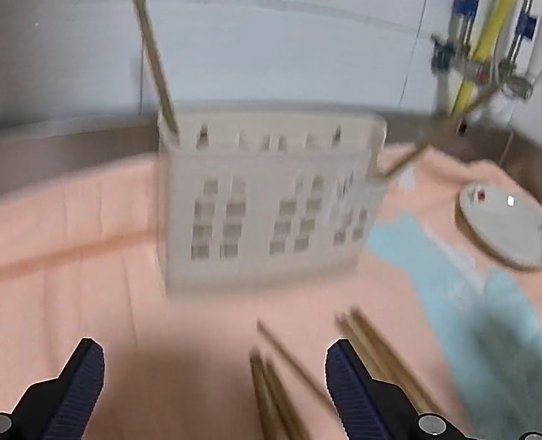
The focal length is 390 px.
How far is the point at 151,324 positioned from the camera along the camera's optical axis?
0.283m

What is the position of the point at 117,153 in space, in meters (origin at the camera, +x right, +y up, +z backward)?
(-0.135, 0.061, -0.327)

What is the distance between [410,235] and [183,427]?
350mm

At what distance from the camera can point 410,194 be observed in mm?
527

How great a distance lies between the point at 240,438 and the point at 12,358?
17.2 cm

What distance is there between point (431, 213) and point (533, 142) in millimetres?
298

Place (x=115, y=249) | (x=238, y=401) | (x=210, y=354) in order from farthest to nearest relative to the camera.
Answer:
(x=115, y=249) → (x=210, y=354) → (x=238, y=401)

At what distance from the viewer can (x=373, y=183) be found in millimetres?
315

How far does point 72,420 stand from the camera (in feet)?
0.244

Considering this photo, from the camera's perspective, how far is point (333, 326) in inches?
12.62

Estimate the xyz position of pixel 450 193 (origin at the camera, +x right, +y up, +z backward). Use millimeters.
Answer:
(268, 42, -540)

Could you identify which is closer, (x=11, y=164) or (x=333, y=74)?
(x=11, y=164)

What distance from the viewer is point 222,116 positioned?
289 mm

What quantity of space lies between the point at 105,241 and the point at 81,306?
7.0 centimetres

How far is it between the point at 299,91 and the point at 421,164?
21.4 cm

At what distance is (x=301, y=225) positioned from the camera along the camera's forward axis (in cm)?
30.3

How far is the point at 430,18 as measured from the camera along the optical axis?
42.1 centimetres

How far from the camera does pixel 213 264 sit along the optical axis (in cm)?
29.7

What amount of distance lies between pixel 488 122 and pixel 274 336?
21.28 inches

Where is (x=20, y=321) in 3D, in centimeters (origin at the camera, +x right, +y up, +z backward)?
(-19.0, -7.7, -24.8)

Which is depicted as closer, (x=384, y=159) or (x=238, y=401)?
(x=238, y=401)

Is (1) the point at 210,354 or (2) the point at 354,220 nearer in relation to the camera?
(1) the point at 210,354

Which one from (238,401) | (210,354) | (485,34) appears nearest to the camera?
(238,401)
